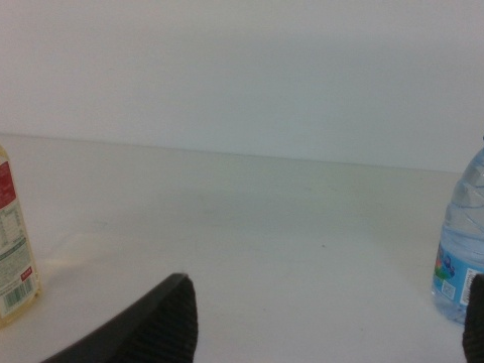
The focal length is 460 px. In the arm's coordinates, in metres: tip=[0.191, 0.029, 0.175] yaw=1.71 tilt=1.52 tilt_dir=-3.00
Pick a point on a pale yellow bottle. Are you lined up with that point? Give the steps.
Pale yellow bottle: pixel (13, 278)
Spot straight below the gripper: below the image
Gap right in the image ≈ -0.219 m
Gap up in the image ≈ 0.181 m
Image right, in the arm's axes = (cos(yaw), sin(yaw)) = (cos(1.71), sin(1.71)) = (-0.139, 0.990)
Image up, in the arm's axes = (-sin(yaw), cos(yaw)) = (-0.990, -0.139)
Move = gap right × image right + gap up × image up = -0.219 × (-0.139, 0.990) + 0.181 × (-0.990, -0.139) = (-0.149, -0.242) m
Target = tip + move = (0.191, 0.029) + (-0.149, -0.242) = (0.042, -0.213) m
Length of the move = √((-0.149)² + (-0.242)²) = 0.284 m
Lined up (within 0.02 m)? 0.284 ≥ 0.02, so no
